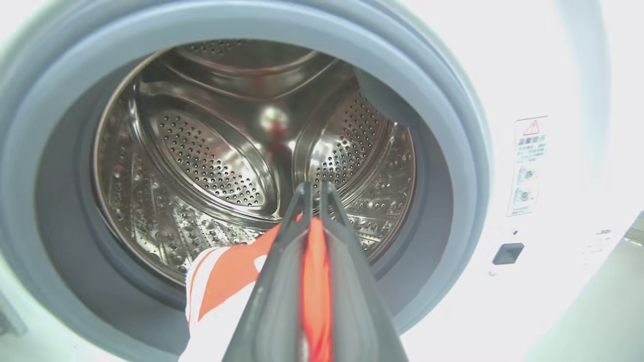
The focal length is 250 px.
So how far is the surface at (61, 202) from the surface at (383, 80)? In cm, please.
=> 22.1 centimeters
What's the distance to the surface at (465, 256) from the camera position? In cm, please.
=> 20.1 centimeters
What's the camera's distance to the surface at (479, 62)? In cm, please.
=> 13.4 centimeters
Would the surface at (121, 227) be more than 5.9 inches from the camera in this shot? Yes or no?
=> yes
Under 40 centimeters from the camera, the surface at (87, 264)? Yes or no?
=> yes
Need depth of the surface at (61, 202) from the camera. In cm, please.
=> 16.0 centimeters
